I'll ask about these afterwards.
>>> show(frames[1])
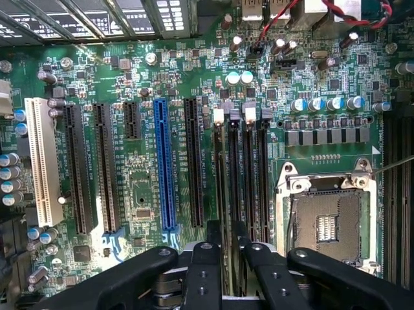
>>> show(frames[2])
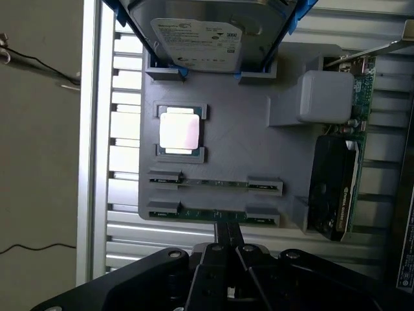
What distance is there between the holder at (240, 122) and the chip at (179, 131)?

About 0.069 m.

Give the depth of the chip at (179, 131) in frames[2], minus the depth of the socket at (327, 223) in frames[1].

0.086 m.

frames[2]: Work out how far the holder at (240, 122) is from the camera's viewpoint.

About 0.285 m.

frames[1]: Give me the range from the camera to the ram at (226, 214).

About 0.184 m.

